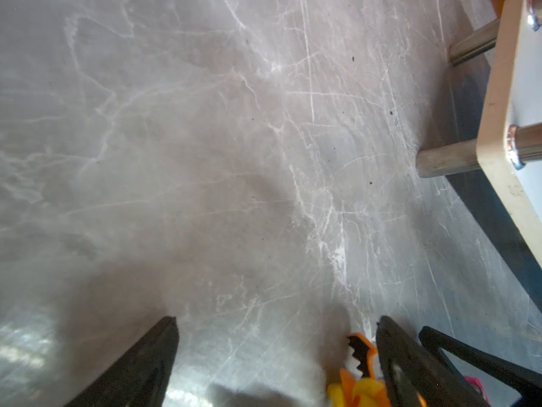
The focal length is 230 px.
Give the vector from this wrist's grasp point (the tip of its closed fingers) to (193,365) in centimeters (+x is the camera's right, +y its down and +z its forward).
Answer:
(-3.9, 2.3, 1.6)

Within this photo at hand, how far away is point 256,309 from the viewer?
12.8 centimetres

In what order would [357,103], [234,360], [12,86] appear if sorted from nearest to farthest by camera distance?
[12,86] → [234,360] → [357,103]

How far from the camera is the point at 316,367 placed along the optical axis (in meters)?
0.15

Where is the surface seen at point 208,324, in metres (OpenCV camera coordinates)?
(-0.031, 0.056, 0.115)

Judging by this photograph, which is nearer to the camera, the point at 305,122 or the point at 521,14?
the point at 305,122

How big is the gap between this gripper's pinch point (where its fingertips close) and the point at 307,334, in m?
0.06

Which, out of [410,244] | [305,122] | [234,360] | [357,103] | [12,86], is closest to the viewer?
[12,86]

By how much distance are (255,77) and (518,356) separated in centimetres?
47.7

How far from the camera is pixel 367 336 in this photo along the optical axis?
16.9 cm

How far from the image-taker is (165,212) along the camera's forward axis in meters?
0.11

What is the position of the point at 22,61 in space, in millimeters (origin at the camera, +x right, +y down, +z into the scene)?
(-94, -51, 88)

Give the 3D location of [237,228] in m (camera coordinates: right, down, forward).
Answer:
(-0.018, 0.013, 0.125)

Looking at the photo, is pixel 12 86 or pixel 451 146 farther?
pixel 451 146

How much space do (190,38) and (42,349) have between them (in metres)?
0.14

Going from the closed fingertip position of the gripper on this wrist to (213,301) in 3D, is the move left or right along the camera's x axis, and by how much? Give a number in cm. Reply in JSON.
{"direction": "left", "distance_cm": 3.1}

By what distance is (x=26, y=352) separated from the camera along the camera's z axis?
0.09 meters

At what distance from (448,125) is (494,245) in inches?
6.64

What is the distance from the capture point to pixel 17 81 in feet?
0.29

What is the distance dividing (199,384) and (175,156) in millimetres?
104

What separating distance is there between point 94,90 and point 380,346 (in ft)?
0.51

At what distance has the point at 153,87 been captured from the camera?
0.358ft

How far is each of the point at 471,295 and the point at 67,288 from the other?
0.35 metres

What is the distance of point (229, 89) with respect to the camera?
127 millimetres

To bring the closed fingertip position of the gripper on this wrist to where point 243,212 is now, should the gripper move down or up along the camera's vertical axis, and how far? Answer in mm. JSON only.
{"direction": "up", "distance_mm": 45}

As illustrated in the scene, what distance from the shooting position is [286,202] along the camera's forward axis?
0.14 metres

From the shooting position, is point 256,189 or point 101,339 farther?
point 256,189
